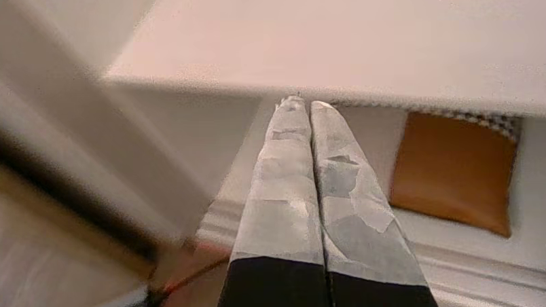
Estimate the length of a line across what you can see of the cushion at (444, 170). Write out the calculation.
Actual size ≈ 20.4 cm
Endpoints: (395, 166), (510, 177)
Size in pixels = sqrt((510 - 395)^2 + (177 - 166)^2) = 116 px
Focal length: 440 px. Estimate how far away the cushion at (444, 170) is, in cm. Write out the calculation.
Distance from the camera = focal length * actual size / size in pixels = 440 * 20.4 / 116 = 77.4 cm
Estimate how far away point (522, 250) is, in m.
0.79
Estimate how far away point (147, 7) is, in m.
0.80
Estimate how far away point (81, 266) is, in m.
1.22
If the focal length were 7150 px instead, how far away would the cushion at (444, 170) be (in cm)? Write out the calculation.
Distance from the camera = focal length * actual size / size in pixels = 7150 * 20.4 / 116 = 1257.4 cm
